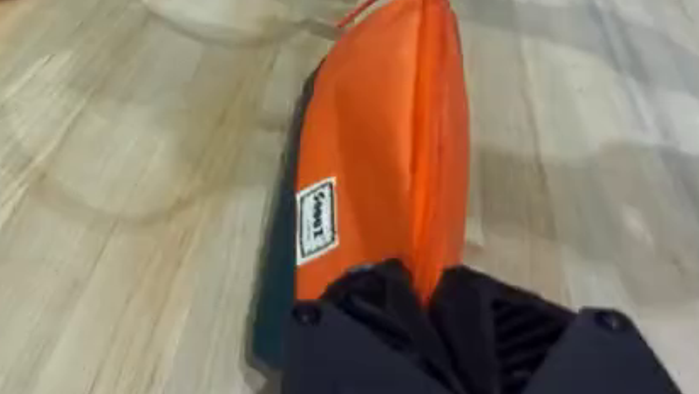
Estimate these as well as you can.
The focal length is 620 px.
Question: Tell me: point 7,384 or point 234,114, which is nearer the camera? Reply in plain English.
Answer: Point 7,384 is closest.

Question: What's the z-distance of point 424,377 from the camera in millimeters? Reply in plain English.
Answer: It's roughly 120mm from the lens.

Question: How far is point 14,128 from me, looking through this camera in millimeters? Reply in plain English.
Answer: 295mm or so.

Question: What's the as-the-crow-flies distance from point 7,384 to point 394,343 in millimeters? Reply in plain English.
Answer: Just about 156mm.

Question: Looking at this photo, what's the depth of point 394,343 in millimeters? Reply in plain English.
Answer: I'd estimate 134mm.

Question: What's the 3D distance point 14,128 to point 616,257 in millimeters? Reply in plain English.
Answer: It's about 332mm.

